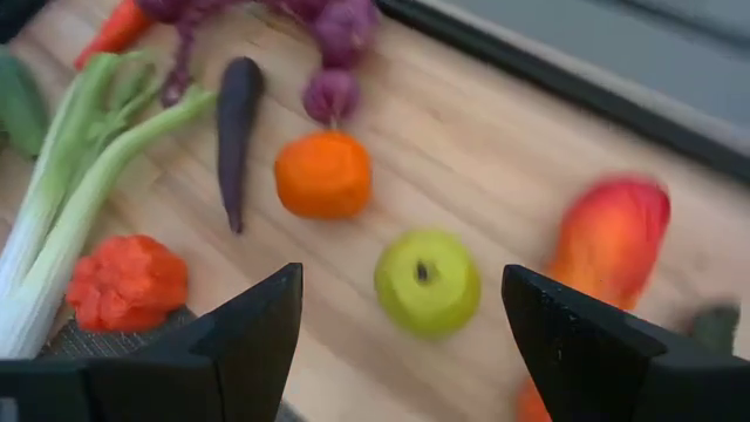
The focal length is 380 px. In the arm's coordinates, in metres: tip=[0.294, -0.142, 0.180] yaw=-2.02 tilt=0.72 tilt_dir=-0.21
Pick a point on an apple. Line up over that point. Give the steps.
Apple: pixel (428, 285)
Where the gripper would land: (433, 314)
Offset right in the image ≈ -0.002 m
Offset up in the image ≈ 0.017 m
Image right, in the arm's axes = (cos(yaw), sin(yaw)) = (cos(-2.02), sin(-2.02)) = (-0.434, -0.901)
Image up, in the arm's axes = (-sin(yaw), cos(yaw)) = (0.901, -0.434)
Move = offset right · image right + offset up · image up = -0.002 · (-0.434, -0.901) + 0.017 · (0.901, -0.434) = (0.016, -0.006) m
Goal = tip + move = (0.294, -0.142) + (0.016, -0.006) = (0.310, -0.148) m
Distance to move = √(0.016² + (-0.006)²) = 0.017 m
Lined up before moving (within 0.02 m)? 0.017 < 0.02, so yes
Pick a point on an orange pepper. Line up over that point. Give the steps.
Orange pepper: pixel (129, 283)
Where the gripper would land: (433, 314)
Offset right in the image ≈ -0.220 m
Offset up in the image ≈ 0.025 m
Image right, in the arm's axes = (cos(yaw), sin(yaw)) = (cos(-2.02), sin(-2.02)) = (-0.434, -0.901)
Image up, in the arm's axes = (-sin(yaw), cos(yaw)) = (0.901, -0.434)
Move = offset right · image right + offset up · image up = -0.220 · (-0.434, -0.901) + 0.025 · (0.901, -0.434) = (0.118, 0.187) m
Goal = tip + move = (0.294, -0.142) + (0.118, 0.187) = (0.412, 0.045) m
Distance to move = √(0.118² + 0.187²) = 0.221 m
Lined up before moving (within 0.02 m)? 0.221 ≥ 0.02, so no
